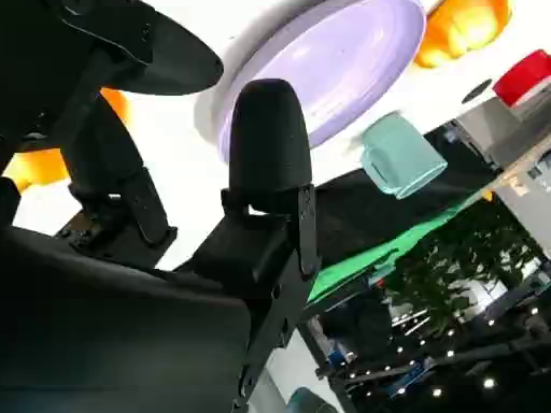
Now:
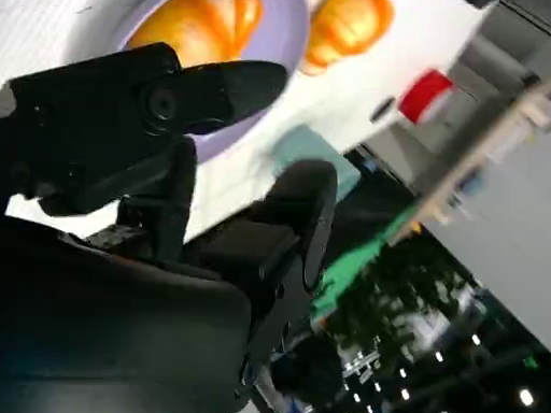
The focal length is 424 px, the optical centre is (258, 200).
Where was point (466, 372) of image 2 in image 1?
[519, 341]
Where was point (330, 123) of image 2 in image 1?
[421, 107]
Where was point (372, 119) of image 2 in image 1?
[465, 101]
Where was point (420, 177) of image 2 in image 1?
[499, 145]
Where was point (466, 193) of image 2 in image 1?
[549, 164]
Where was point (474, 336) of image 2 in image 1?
[532, 306]
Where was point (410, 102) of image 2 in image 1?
[507, 83]
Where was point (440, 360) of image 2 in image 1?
[491, 325]
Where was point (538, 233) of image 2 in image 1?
out of view
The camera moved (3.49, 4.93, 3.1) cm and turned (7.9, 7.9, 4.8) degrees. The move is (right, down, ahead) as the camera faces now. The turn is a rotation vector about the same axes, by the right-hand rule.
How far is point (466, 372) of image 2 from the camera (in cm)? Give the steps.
Match in image 1: (519, 341)
Lens distortion: small
Without the rotation = (519, 341) rotated by (-7.9, -7.9, -4.8) degrees = (468, 376)
Disparity in y = 376 - 372 = 4 px, too small to triangulate
Estimated depth ≈ 386.7 cm
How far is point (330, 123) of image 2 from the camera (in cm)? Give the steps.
Match in image 1: (421, 107)
Lens distortion: small
Without the rotation = (421, 107) rotated by (-7.9, -7.9, -4.8) degrees = (349, 159)
Disparity in y = 159 - 123 = 36 px
Pixels from centre = 159 - 200 = -41 px
Depth = (focal length × move down - pixels from centre × move ahead) / disparity = (424 × 4.93 - (-41) × 3.1) / 36 = (2090.32 - (-127.1)) / 36 = 2217.42 / 36 = 61.6 cm
